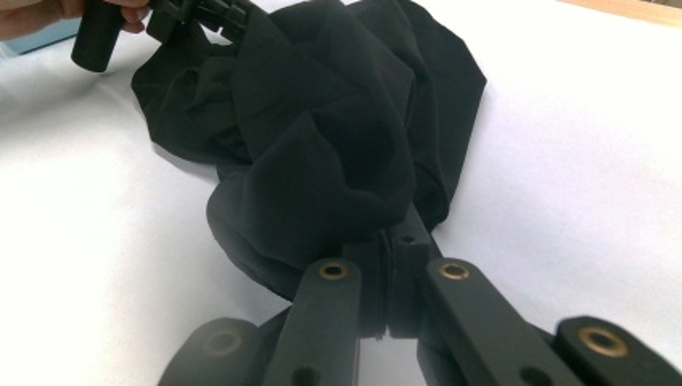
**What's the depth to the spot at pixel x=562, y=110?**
Approximately 8.8 inches.

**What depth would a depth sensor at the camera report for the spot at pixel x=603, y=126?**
Approximately 8.3 inches.

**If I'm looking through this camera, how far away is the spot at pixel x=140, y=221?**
Approximately 7.2 inches.

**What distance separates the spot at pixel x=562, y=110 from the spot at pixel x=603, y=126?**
Approximately 1.0 inches.

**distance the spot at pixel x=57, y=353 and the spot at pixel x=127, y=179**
Approximately 3.8 inches.

